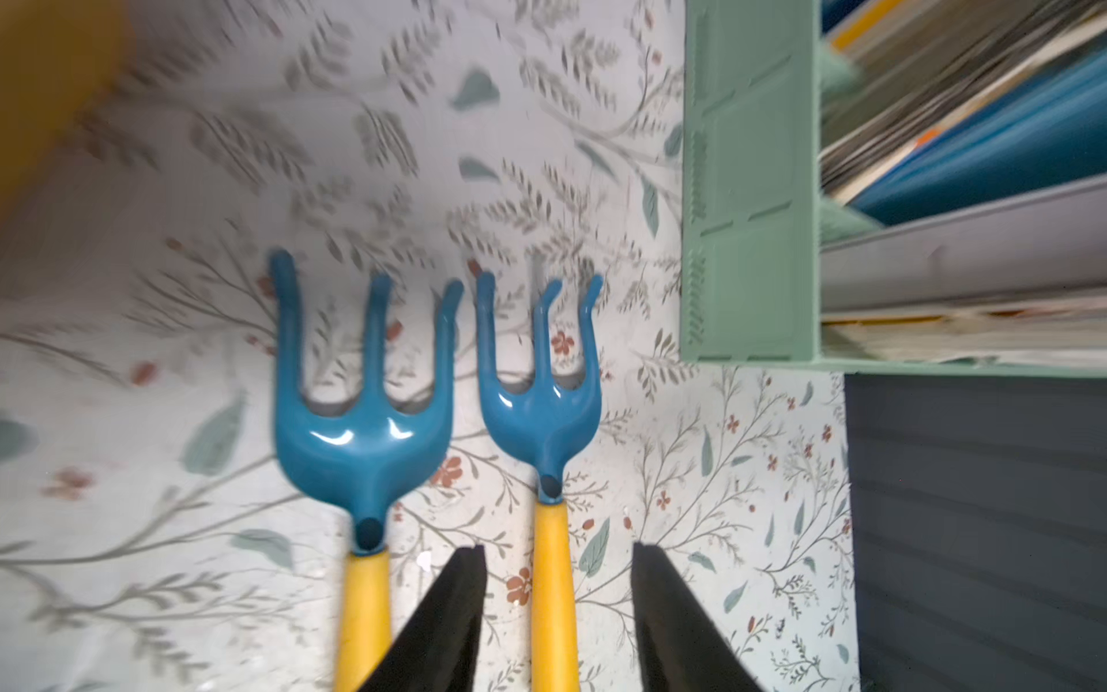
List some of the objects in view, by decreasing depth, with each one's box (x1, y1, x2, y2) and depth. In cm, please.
- green plastic file holder: [681, 0, 1107, 378]; 24.0 cm
- blue garden hand fork: [477, 273, 603, 692]; 21.3 cm
- yellow object: [531, 502, 579, 692]; 20.3 cm
- blue garden hand fork: [270, 251, 463, 692]; 16.5 cm
- yellow object: [334, 549, 392, 692]; 15.8 cm

